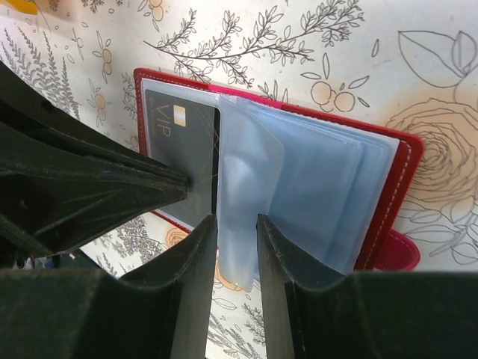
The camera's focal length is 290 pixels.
what is distance of the black credit card near (x=181, y=126) to the camera
A: 4.7 in
B: 6.8 in
C: 3.3 in
B
Tell me which way, left or right, the TCP should go for the black credit card near (x=181, y=126).
A: right
B: left
B
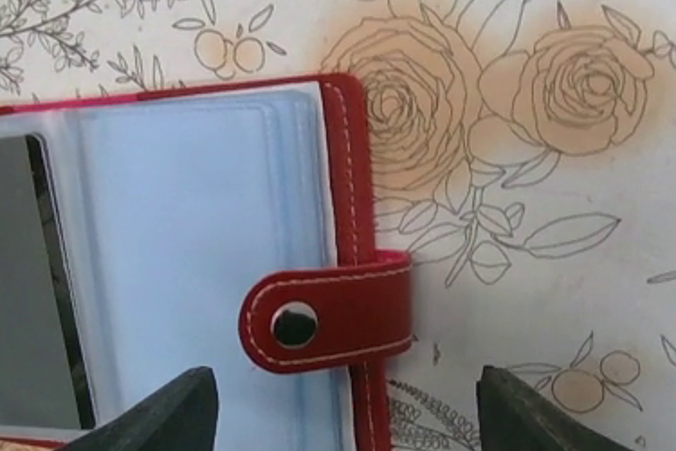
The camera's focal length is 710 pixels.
what is distance of the card holder near (x=213, y=208) to the camera
A: 6.9 in
B: 15.2 in
C: 10.2 in
D: 4.6 in
A
Tell me which way, left or right, the TCP should go for the card holder near (x=213, y=208).
A: left
B: right
A
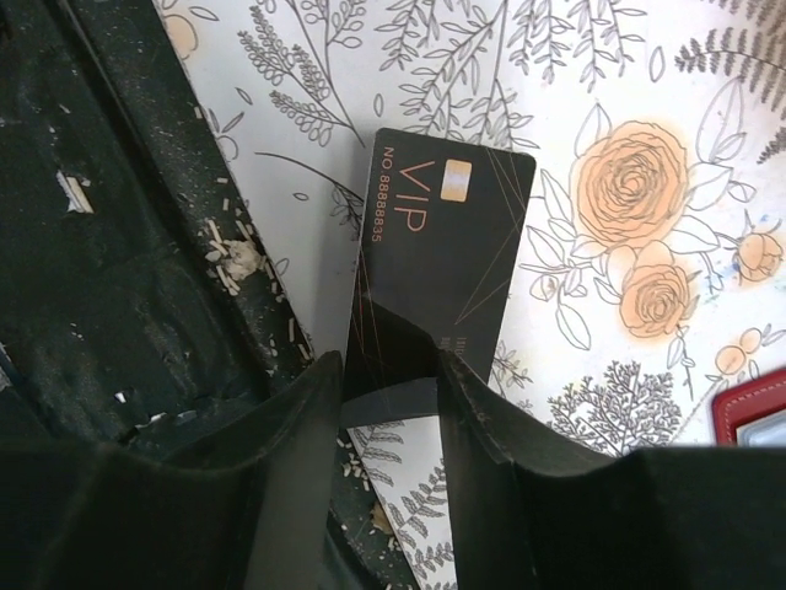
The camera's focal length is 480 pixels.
what is distance of the black credit card near (x=446, y=202) to the camera
A: 8.8 in
B: 5.2 in
C: 3.0 in
B
Tell me which way, left or right, the TCP should go for the black credit card near (x=446, y=202).
A: left
B: right
B
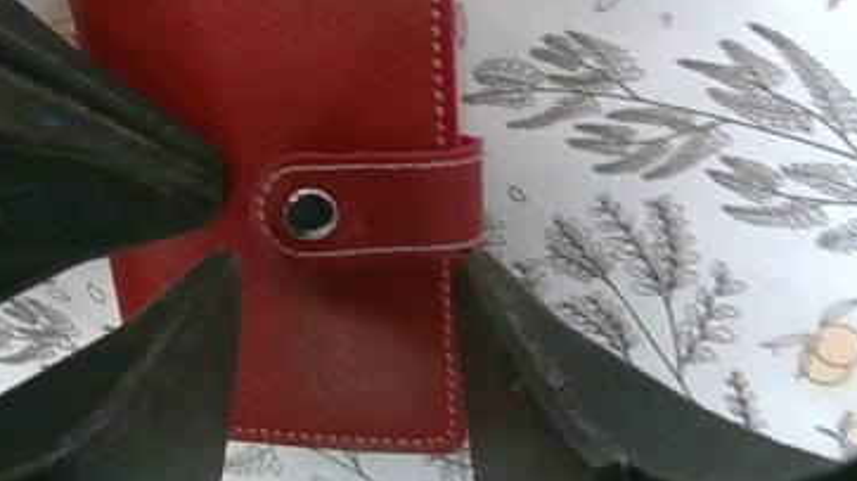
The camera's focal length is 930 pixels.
what is distance of the card holder near (x=299, y=48) to the camera
A: 2.0 in
B: 3.8 in
C: 6.9 in
D: 12.6 in
C
